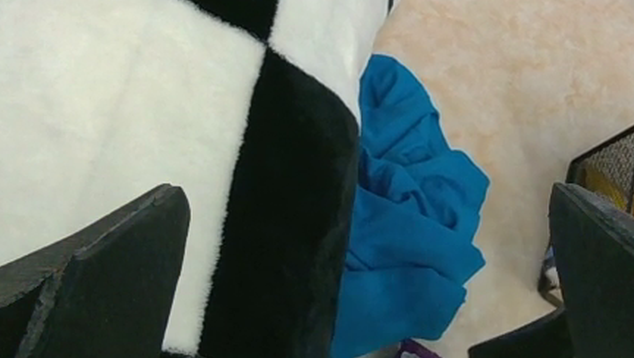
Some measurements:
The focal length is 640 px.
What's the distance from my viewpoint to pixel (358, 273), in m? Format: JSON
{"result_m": 0.449}
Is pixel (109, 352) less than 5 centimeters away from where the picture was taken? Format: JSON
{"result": false}
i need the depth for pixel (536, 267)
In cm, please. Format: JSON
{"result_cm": 56.6}
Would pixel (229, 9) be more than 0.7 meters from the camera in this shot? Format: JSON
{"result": false}
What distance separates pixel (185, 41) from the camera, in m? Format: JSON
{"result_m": 0.290}
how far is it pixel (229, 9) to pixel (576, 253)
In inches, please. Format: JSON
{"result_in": 8.9}
